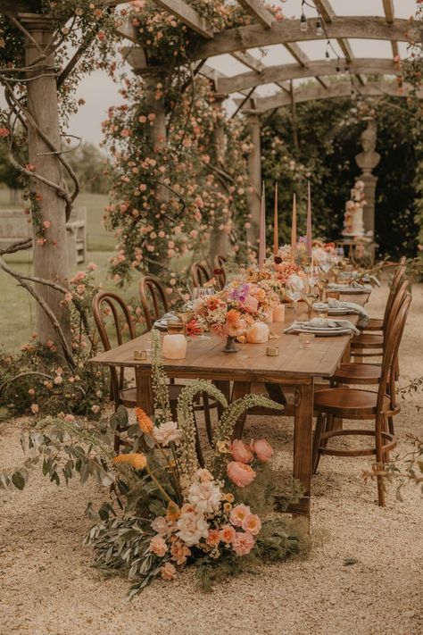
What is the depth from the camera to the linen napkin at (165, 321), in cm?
368.8
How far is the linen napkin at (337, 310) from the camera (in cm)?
423.4
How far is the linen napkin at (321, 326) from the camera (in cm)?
371.3
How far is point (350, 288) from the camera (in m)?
5.273
